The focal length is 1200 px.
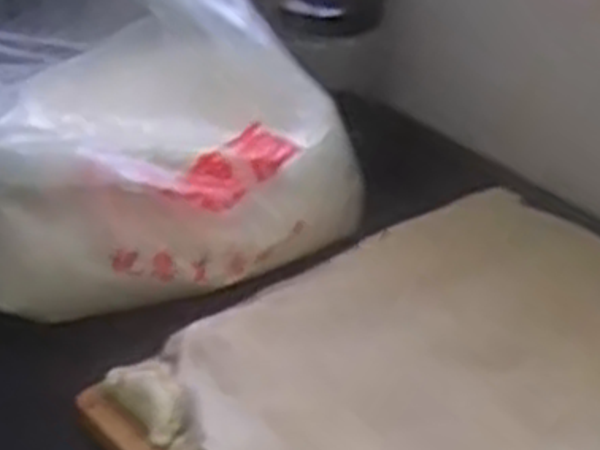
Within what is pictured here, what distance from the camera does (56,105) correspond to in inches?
34.72

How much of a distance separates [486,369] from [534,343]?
0.141ft

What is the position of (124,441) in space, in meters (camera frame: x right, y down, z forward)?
(-0.114, 0.141, 0.776)

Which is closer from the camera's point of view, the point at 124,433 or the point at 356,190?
the point at 124,433

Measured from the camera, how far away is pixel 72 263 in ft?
2.89

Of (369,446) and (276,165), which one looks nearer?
(369,446)

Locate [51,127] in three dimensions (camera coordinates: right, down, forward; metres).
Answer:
(-0.178, -0.070, 0.852)

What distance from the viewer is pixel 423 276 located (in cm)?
86.7

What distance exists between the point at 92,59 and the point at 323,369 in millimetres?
290

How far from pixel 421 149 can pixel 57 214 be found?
0.42 metres

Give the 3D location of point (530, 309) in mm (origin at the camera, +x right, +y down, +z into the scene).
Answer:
(158, 58, 845)

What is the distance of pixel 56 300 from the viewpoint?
897mm

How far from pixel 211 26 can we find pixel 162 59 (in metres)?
0.04

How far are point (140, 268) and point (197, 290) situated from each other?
47 millimetres

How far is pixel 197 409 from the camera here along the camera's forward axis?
0.77m

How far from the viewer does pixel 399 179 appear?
116.6cm

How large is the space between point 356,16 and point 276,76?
0.839 ft

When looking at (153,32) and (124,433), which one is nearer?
(124,433)

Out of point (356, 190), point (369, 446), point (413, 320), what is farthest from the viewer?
point (356, 190)

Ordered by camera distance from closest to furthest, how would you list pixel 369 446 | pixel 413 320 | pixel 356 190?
1. pixel 369 446
2. pixel 413 320
3. pixel 356 190

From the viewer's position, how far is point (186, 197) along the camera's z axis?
0.84 meters

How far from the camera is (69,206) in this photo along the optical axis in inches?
33.82

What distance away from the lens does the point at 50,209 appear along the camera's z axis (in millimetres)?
860
